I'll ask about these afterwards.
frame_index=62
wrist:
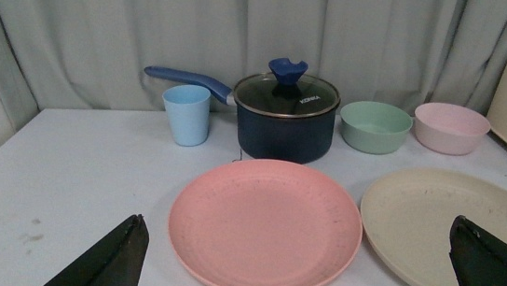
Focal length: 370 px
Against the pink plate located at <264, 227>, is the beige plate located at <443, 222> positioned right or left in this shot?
right

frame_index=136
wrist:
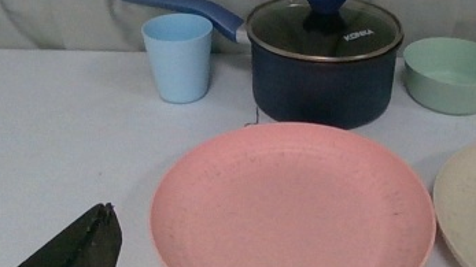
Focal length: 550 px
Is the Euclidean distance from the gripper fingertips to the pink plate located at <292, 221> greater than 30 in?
no

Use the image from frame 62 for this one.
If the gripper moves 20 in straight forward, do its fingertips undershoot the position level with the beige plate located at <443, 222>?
no

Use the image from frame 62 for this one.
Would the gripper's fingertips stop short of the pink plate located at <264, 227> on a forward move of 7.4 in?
yes

